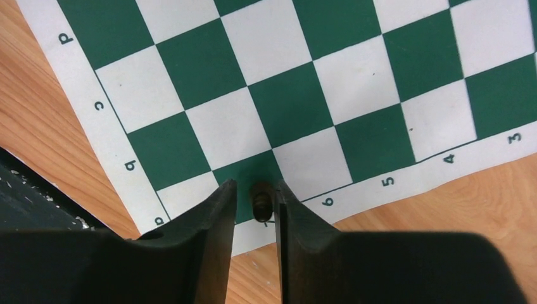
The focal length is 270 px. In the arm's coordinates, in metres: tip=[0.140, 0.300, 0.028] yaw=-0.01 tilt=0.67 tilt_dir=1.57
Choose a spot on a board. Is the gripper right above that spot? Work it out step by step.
Board: at (360, 98)
Where the gripper would land: (255, 180)
Offset right in the picture ≈ 0.058 m
Offset up in the picture ≈ 0.048 m
Picture right, in the arm's axes = (cos(yaw), sin(yaw)) = (cos(-0.01), sin(-0.01)) = (1.000, -0.010)
Picture up, in the arm's axes = (-sin(yaw), cos(yaw)) = (0.010, 1.000)
Move = offset right × picture right + offset up × picture up = 0.058 × (1.000, -0.010) + 0.048 × (0.010, 1.000) = (0.058, 0.047) m
New position = tip + move = (0.140, 0.300) + (0.058, 0.047) = (0.198, 0.347) m
Distance to move = √(0.058² + 0.047²) = 0.075 m
Lined up (within 0.02 m)? 0.075 ≥ 0.02, so no
